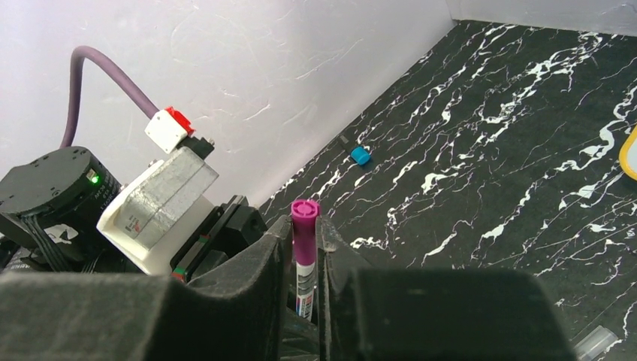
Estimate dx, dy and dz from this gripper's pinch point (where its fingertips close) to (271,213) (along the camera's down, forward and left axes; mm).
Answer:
(42, 514, 89)

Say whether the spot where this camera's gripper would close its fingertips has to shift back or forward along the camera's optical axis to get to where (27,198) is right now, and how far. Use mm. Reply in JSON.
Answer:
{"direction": "forward", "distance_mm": 30}

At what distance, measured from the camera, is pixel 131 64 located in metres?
0.514

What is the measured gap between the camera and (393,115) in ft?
2.098

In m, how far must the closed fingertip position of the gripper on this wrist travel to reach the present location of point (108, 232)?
0.092

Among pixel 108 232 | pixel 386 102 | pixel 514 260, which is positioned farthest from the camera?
pixel 386 102

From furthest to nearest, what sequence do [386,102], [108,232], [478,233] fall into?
[386,102] > [478,233] > [108,232]

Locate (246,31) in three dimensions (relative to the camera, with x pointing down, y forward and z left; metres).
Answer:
(-0.264, 0.562, 0.127)

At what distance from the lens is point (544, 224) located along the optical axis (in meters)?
0.381

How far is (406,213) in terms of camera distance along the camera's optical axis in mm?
492

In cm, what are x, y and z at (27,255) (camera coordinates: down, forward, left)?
(4.7, 21.4, 19.4)

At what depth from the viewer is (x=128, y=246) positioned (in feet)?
0.519

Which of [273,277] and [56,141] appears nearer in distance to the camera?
[273,277]

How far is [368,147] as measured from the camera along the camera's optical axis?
62.4cm

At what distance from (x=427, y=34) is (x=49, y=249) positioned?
0.755 m

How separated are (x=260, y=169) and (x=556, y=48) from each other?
0.571 m

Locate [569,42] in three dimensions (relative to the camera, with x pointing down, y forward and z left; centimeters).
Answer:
(-22.7, 51.7, -40.2)

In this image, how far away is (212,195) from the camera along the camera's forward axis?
2.217ft

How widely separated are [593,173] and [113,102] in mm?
688

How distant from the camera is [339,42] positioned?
2.112 feet

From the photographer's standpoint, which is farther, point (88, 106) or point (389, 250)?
point (88, 106)

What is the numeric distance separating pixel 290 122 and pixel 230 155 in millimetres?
139

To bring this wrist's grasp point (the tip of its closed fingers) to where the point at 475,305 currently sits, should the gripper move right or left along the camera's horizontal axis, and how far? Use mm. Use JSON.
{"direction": "right", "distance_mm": 23}

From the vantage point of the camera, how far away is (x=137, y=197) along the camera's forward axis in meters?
0.139

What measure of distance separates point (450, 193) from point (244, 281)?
44.8 centimetres

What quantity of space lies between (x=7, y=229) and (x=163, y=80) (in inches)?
16.20

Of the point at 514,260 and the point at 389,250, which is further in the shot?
the point at 389,250
